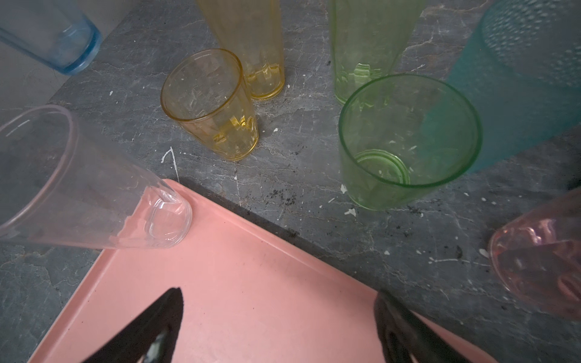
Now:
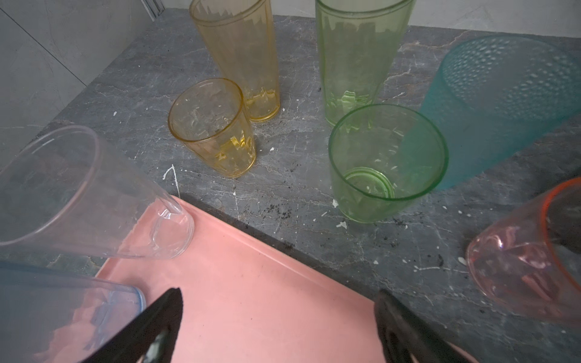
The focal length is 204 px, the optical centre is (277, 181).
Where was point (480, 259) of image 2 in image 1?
[508, 252]
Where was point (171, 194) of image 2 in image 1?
[169, 179]
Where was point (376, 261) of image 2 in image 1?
[387, 252]
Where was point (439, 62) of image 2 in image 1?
[467, 27]
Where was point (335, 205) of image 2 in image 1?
[343, 191]
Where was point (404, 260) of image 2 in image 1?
[418, 251]
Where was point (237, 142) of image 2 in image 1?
[237, 122]
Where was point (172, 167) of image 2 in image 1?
[170, 149]
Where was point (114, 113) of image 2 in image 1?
[110, 93]
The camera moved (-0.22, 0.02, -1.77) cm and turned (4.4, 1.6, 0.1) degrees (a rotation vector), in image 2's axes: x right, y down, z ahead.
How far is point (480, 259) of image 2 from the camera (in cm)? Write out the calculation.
Same point in image 1: (508, 252)
Lens distortion: small
Without the rotation = (508, 252) rotated by (-4.4, -1.6, -0.1) degrees = (502, 267)
Parallax in x = 502 − 480 = 22 px
Pixels from centre = 502 − 277 = 225 px
Depth = (focal length × move right − pixels from centre × move ahead) / parallax = (204 × (-0.22) − 225 × (-1.77)) / 22 = (-44.88 − (-398.25)) / 22 = 353.37 / 22 = 16.1 cm
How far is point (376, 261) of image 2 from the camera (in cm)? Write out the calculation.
Same point in image 1: (387, 252)
Lens distortion: small
Without the rotation = (387, 252) rotated by (-4.4, -1.6, -0.1) degrees = (383, 269)
Parallax in y = 269 − 261 = 8 px, too small to triangulate
Estimated depth ≈ 20.4 cm
